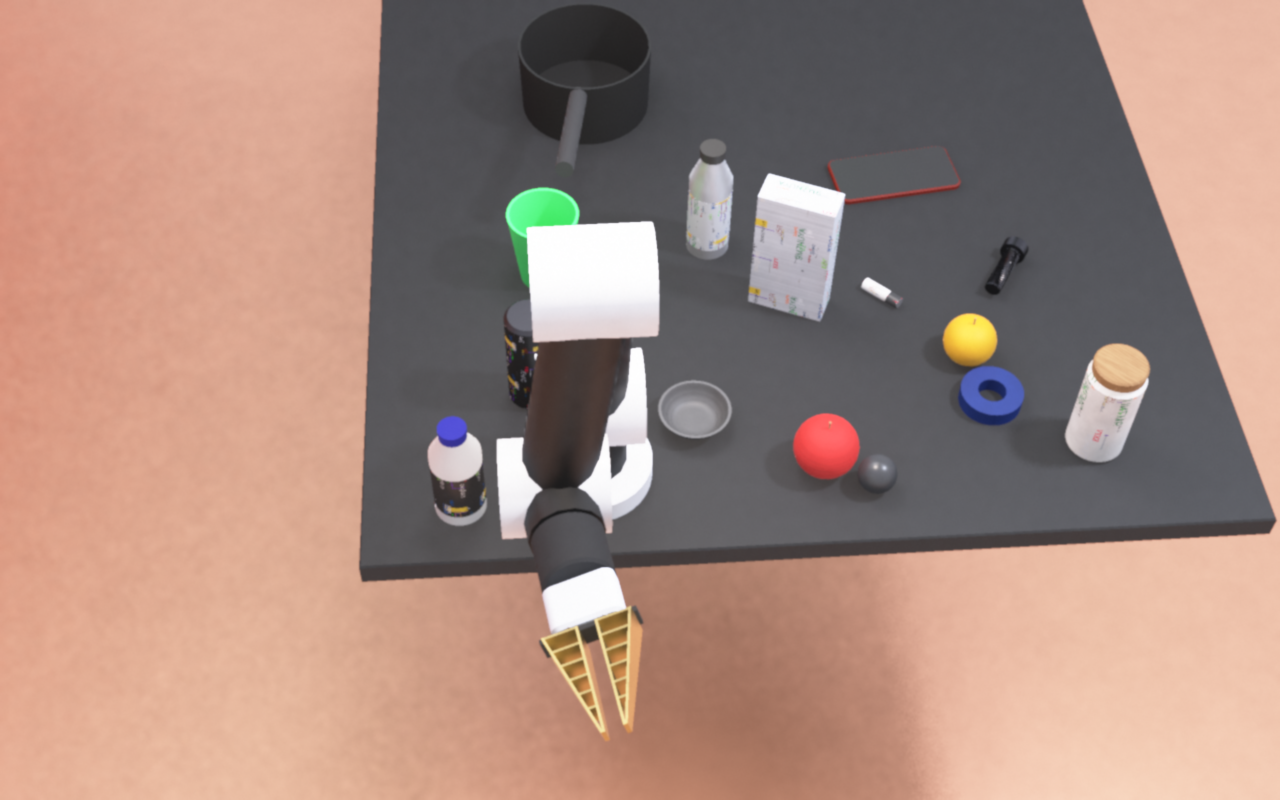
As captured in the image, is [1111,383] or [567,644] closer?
[567,644]

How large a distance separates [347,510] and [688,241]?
3.321 feet

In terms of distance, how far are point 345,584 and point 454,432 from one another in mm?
1083

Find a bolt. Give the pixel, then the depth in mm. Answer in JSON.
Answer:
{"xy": [1006, 263], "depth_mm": 1996}

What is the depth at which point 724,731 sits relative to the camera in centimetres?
254.4

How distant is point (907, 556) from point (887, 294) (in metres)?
0.871

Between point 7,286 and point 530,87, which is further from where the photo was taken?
point 7,286

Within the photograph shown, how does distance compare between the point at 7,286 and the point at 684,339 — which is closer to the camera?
the point at 684,339

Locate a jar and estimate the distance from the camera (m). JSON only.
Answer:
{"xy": [1107, 402], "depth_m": 1.760}

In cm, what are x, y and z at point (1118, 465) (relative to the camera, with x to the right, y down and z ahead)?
(52.7, 7.2, 184.1)

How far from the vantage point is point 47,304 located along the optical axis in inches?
120.73

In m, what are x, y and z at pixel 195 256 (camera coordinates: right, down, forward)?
(-0.837, -0.270, 3.146)

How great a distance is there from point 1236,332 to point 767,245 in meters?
1.498

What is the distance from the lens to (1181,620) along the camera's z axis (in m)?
2.677

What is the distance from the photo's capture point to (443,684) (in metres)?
2.588

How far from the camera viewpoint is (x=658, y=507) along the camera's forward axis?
5.900ft

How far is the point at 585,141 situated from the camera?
7.044 ft

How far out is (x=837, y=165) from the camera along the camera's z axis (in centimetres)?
212.2

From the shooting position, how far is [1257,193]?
3.289m
